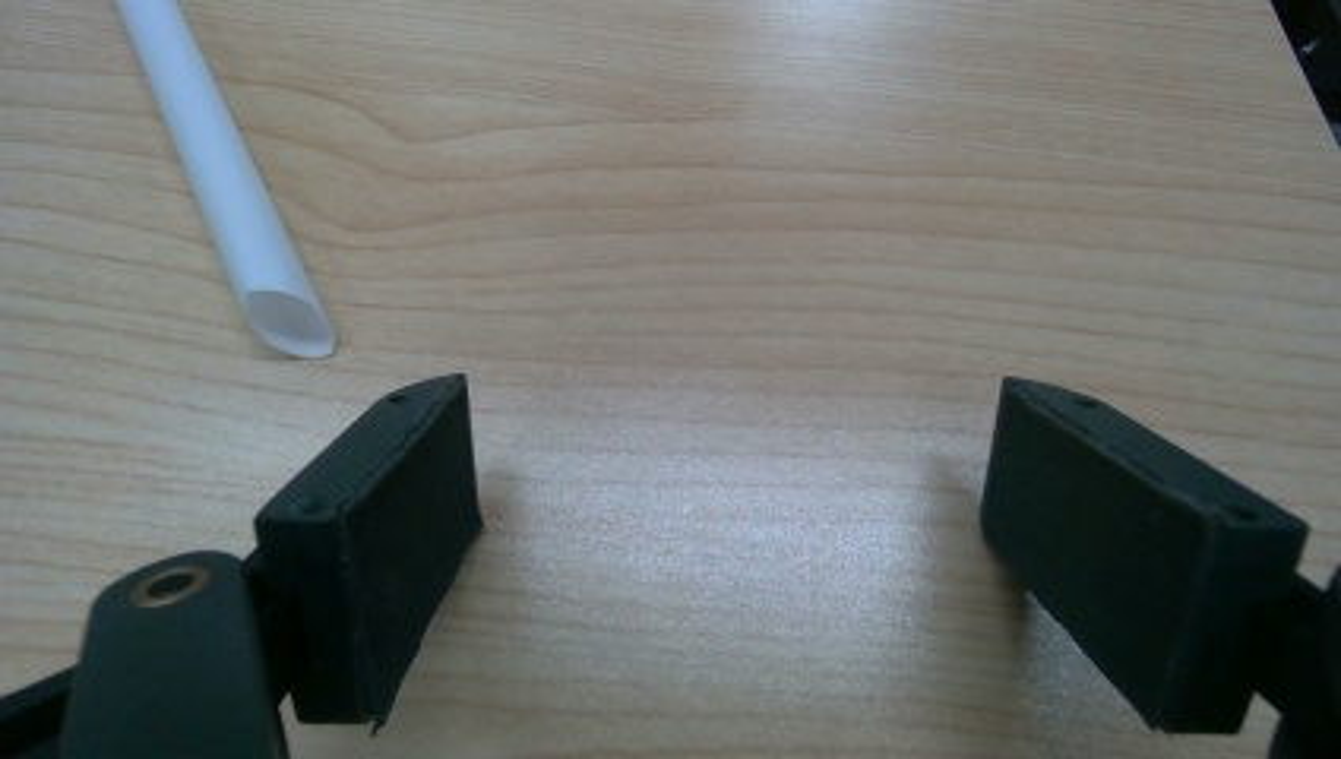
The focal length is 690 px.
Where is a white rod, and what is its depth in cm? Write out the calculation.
Pixel: (273, 286)
Opposite edges: (194, 192), (251, 165)
Apparent size = sqrt((251 - 194)**2 + (192 - 165)**2) = 63 px
Physical size ~ 1.1 cm
Depth = focal length * physical size / apparent size = 690 * 1.1 / 63 = 12.0 cm
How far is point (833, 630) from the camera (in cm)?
9.7
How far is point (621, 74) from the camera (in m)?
0.15
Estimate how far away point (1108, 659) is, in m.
0.07
